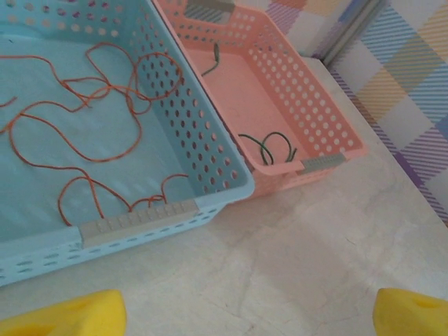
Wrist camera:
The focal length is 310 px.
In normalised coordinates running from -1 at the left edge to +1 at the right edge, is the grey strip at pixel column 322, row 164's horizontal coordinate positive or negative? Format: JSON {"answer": "positive"}
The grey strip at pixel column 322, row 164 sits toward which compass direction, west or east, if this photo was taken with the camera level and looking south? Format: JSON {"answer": "west"}
